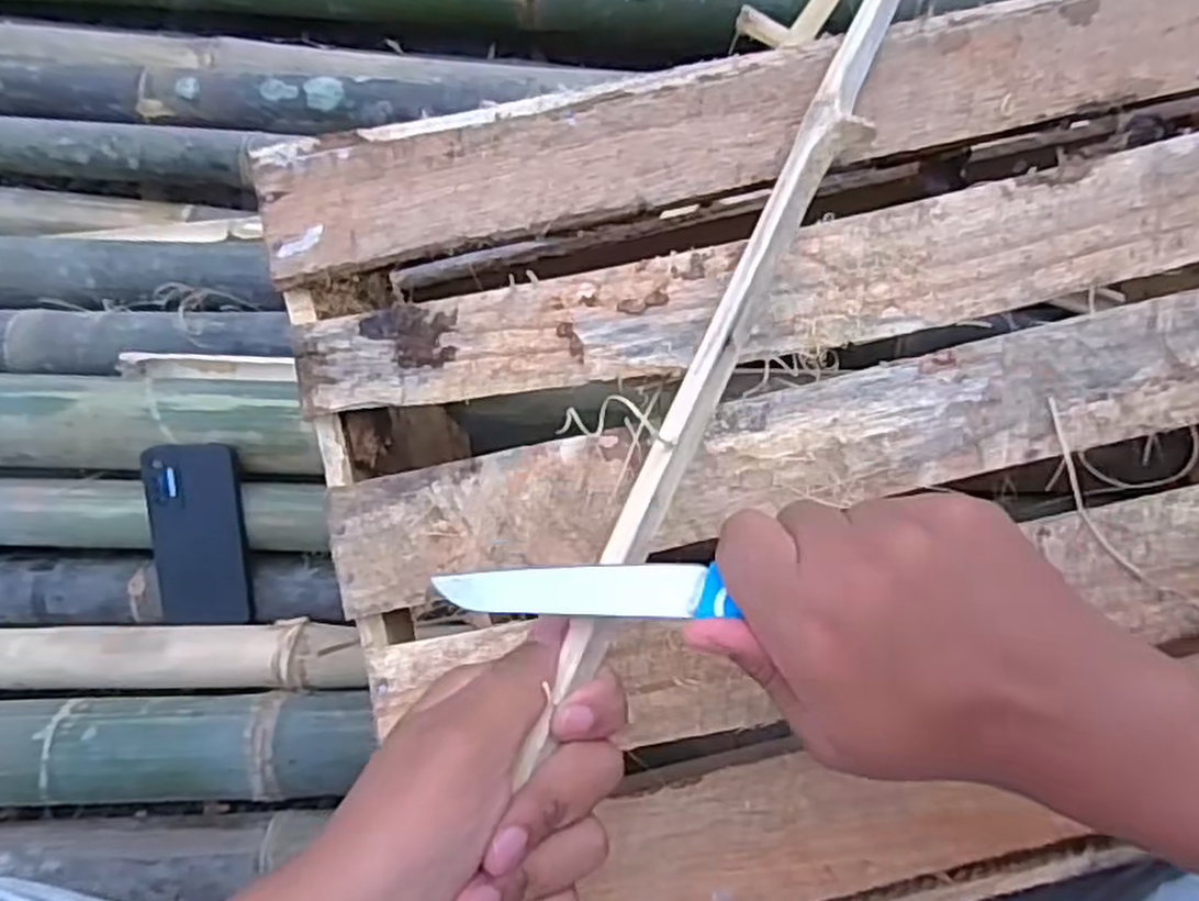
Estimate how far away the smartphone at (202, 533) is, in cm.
71.0
